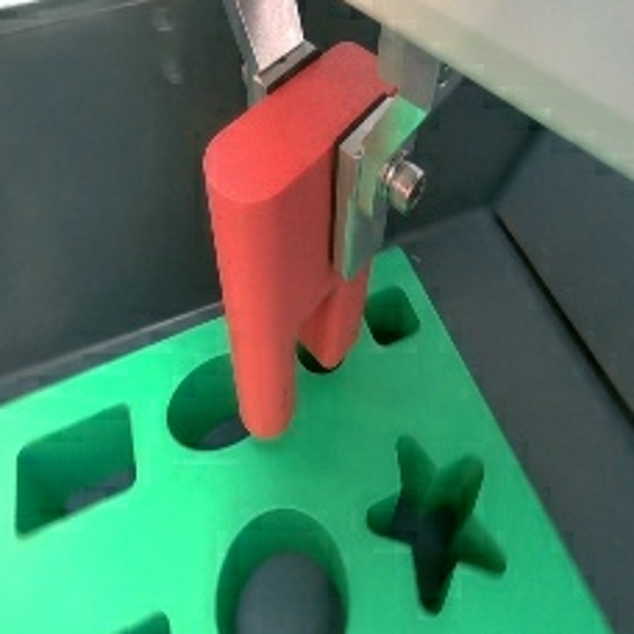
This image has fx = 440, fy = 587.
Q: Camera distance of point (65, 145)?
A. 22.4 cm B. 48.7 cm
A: A
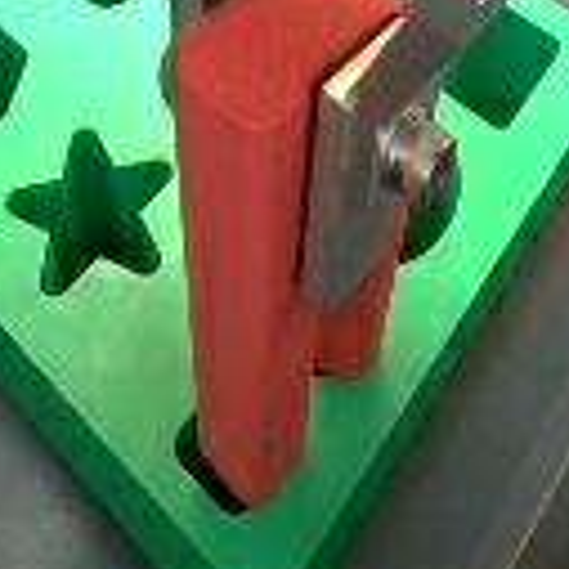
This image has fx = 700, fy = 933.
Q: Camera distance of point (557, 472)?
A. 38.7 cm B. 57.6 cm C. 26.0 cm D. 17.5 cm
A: C
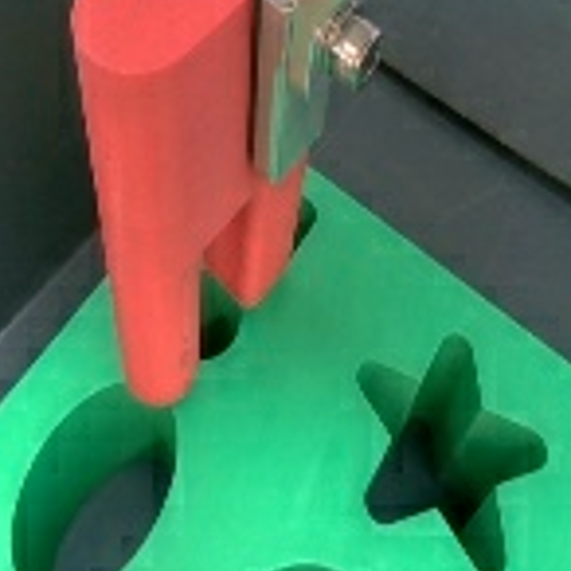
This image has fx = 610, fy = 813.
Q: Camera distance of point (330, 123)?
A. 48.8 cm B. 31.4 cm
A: B
